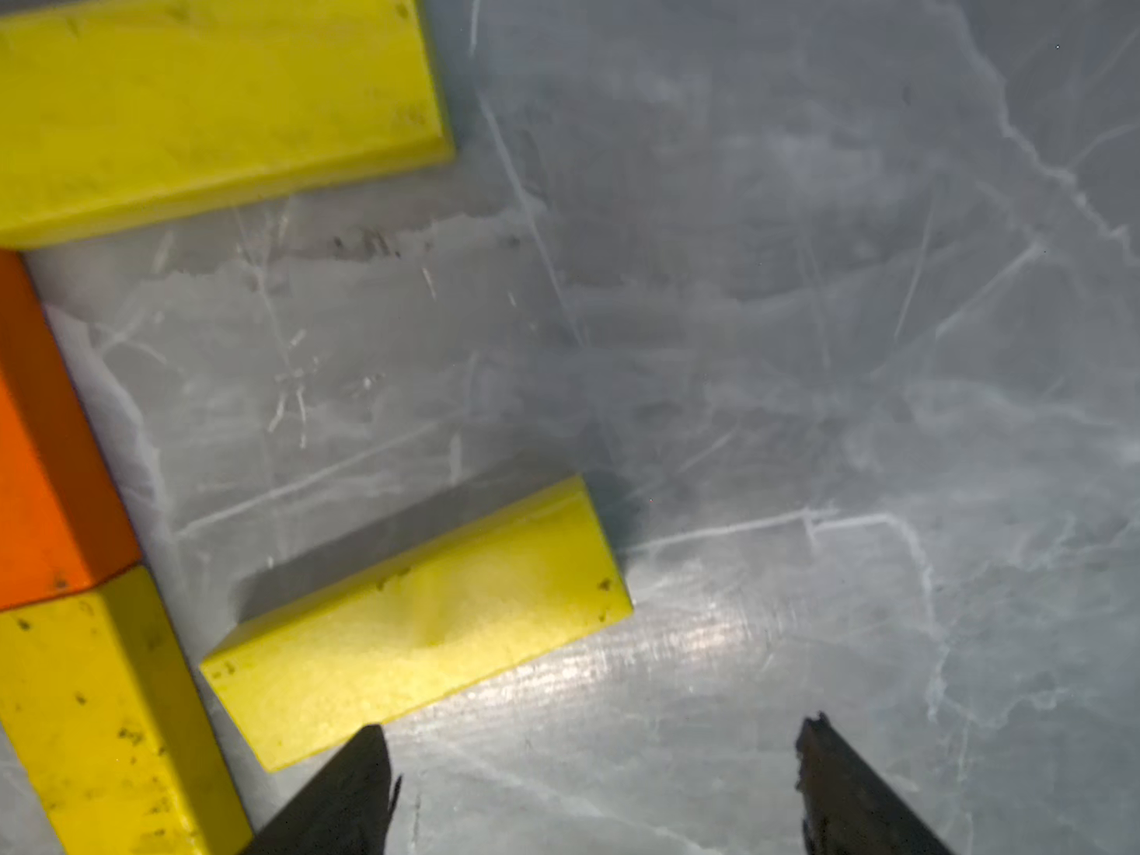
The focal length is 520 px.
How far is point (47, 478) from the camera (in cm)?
10.2
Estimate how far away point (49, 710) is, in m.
0.11
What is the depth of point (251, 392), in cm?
11.5
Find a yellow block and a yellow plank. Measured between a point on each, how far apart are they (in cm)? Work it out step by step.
Yellow block: at (511, 588), depth: about 11.3 cm
Yellow plank: at (81, 665), depth: about 11.0 cm
Offset across the image: about 9.1 cm
Depth offset = 11.3 - 11.0 = 0.3 cm
Distance = sqrt(offset across the image^2 + depth offset^2) = sqrt(9.1^2 + 0.3^2) = 9.1 cm
